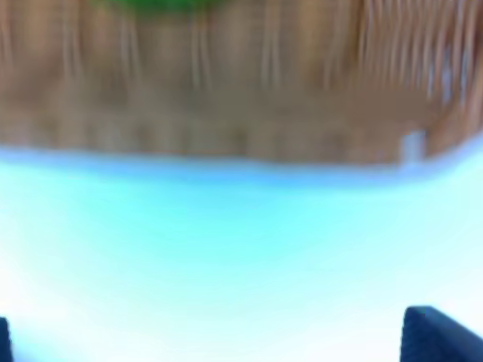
Prompt: Is the tan basket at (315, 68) to the gripper's left or to its right?
Response: right

Prompt: on the wrist cam picture how far up or down is the tan basket from where the fingers aim
[cm] Positive means up.
Response: 3.6

